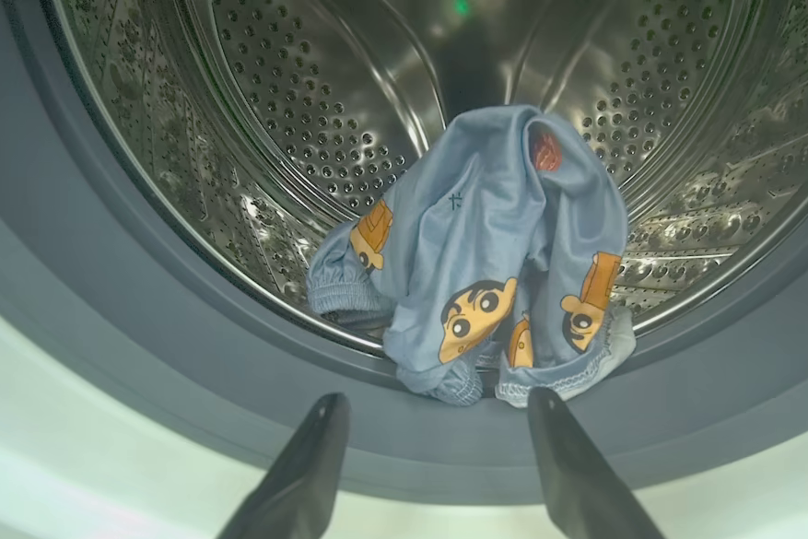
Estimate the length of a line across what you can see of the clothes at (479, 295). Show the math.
Physical span ≈ 11.4 cm
Opposite edges: (396, 372), (609, 175)
Apparent span = √((609 − 396)² + (372 − 175)²) = 290 px
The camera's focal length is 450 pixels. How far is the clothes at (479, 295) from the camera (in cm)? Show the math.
Distance = focal length × physical span ÷ apparent span = 450 × 11.4 ÷ 290 = 17.7 cm
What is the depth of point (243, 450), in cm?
14.9
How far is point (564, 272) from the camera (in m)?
0.18
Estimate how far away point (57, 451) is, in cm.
14.3
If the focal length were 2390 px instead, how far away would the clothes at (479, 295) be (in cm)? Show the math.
Distance = focal length × physical span ÷ apparent span = 2390 × 11.4 ÷ 290 = 94.0 cm
